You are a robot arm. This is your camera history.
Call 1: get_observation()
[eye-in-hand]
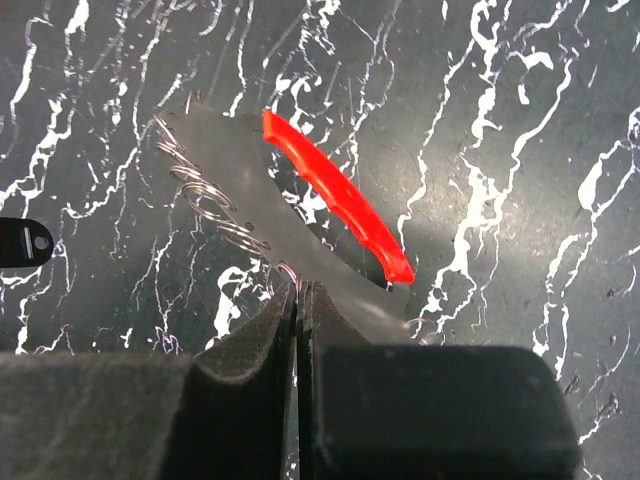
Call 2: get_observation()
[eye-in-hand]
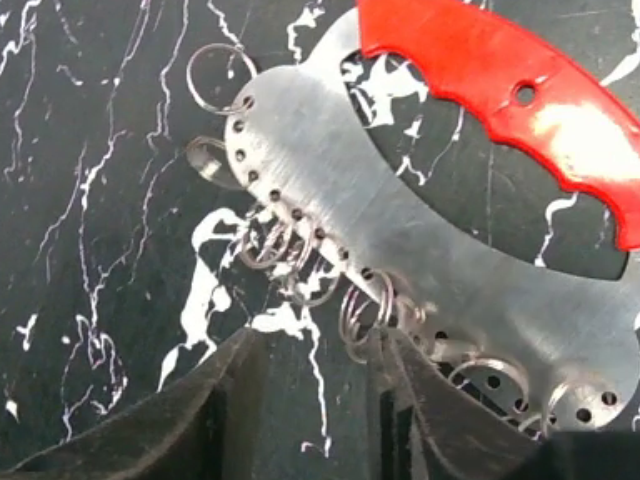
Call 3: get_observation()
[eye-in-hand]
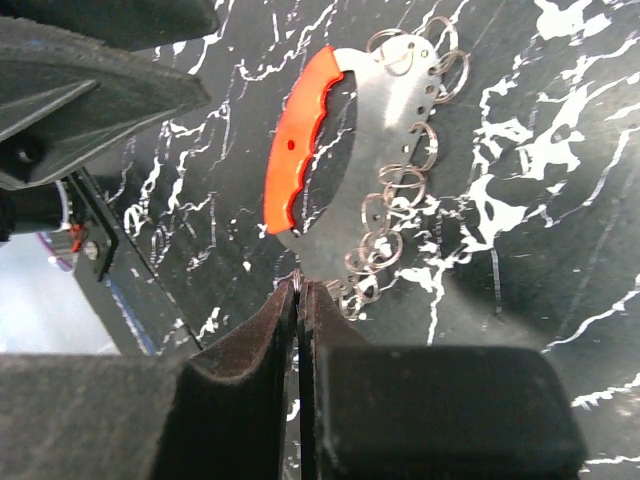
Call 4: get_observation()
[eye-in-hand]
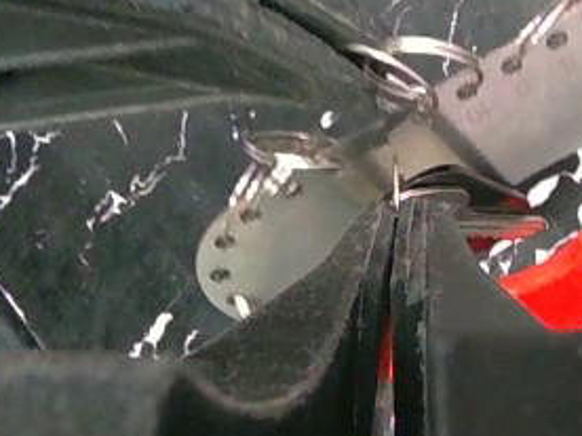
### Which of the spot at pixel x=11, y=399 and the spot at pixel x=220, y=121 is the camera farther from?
The spot at pixel x=220, y=121 is more distant.

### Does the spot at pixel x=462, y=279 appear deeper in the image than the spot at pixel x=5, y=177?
no

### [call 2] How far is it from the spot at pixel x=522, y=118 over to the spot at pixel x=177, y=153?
That's roughly 11.8 centimeters.

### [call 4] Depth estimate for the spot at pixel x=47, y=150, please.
It's about 30.7 centimeters away.

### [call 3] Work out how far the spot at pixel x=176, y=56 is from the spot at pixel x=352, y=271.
21.8 centimeters

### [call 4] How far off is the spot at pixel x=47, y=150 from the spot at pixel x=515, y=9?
17.2 centimeters or so.

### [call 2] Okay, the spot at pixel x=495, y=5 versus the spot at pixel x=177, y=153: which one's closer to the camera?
It looks like the spot at pixel x=495, y=5 is nearer.

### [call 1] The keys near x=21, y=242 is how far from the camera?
The depth is 16.9 centimeters.

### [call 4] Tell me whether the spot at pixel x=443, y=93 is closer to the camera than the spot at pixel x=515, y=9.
yes

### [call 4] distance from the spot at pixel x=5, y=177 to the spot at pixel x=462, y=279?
Approximately 24.8 centimeters.

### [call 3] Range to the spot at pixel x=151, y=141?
Looks like 33.6 centimeters.

